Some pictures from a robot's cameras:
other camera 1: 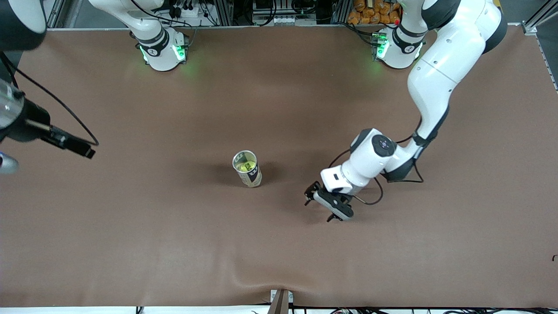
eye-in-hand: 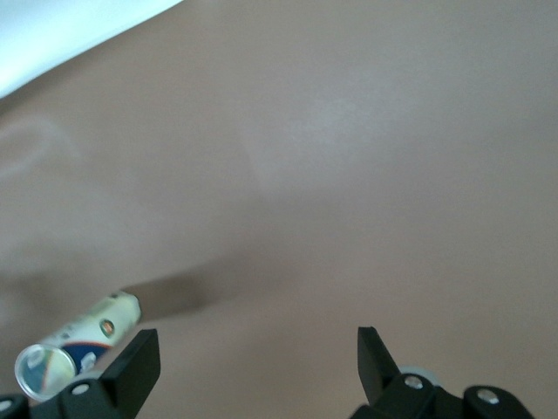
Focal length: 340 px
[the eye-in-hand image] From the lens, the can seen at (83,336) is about 46.2 cm away.
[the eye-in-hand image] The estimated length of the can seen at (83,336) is 21.0 cm.
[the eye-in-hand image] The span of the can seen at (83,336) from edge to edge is 7.0 cm.
